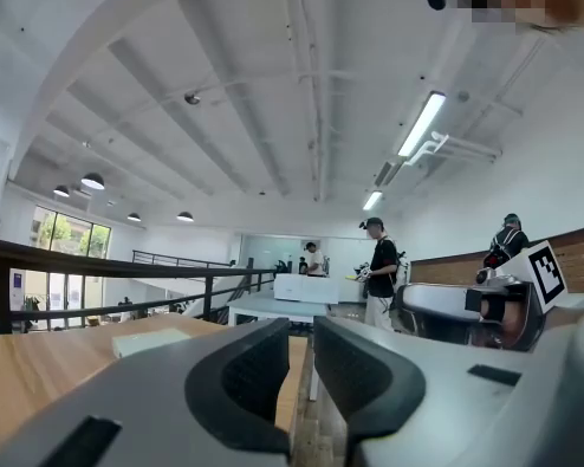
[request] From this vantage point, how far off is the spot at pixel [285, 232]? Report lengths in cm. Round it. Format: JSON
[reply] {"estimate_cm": 624}
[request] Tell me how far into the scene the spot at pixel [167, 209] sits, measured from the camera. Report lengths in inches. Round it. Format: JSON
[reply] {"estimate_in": 258}
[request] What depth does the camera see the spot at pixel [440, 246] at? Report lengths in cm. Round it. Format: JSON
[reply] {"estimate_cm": 352}
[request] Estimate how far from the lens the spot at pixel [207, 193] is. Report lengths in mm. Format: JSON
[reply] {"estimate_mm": 6278}
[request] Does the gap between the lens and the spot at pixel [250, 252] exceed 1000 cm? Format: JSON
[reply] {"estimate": false}
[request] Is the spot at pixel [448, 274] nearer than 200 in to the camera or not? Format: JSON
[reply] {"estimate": true}
